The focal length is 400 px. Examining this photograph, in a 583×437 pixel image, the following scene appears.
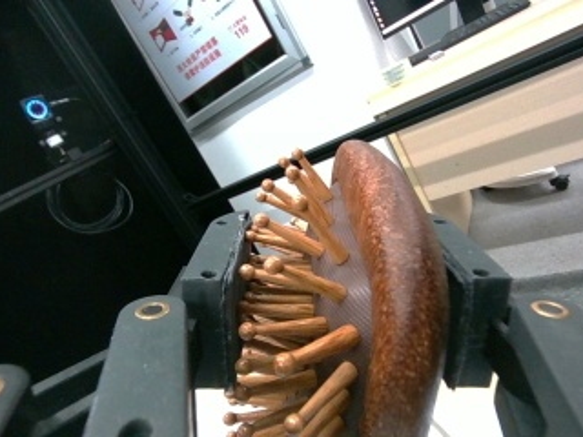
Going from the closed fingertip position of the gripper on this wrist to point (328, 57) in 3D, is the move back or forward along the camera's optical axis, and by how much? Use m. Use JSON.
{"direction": "forward", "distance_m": 1.118}

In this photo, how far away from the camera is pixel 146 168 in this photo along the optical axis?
1373mm

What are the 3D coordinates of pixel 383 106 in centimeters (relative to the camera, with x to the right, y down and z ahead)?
(28.6, -34.8, 122.5)

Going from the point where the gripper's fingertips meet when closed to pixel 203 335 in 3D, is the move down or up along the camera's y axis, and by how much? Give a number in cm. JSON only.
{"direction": "down", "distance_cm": 1.8}

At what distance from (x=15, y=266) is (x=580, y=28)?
1595 millimetres

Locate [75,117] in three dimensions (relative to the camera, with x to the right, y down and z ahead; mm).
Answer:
(-713, -335, 1306)

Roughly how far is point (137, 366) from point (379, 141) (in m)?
1.32

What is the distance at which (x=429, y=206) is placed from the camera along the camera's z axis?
1375 millimetres

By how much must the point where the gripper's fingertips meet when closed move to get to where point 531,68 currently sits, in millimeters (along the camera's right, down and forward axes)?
(471, -308, 672)

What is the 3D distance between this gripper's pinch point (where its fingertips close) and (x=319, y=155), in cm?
96.7

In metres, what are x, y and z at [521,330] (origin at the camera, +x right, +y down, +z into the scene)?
(0.041, 0.020, 0.070)

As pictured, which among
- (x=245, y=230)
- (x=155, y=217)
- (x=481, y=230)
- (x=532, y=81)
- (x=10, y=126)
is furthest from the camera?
(x=481, y=230)

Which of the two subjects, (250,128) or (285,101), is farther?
(250,128)

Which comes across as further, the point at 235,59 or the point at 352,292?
the point at 235,59

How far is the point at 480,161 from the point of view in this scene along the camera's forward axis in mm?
1228

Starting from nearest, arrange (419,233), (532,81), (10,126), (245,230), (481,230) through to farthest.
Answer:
(419,233) → (245,230) → (532,81) → (10,126) → (481,230)

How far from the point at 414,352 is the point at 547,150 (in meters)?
1.31

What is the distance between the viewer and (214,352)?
3.29 inches

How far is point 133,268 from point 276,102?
2.520 ft

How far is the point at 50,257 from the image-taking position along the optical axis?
1.23 meters

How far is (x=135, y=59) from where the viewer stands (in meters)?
1.27

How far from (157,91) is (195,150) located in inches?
8.76

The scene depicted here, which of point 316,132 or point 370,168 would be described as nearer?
point 370,168

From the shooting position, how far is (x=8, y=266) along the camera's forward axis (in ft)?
3.74

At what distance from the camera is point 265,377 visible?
0.09m

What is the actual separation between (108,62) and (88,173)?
1.235 feet

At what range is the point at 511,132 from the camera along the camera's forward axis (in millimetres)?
1147
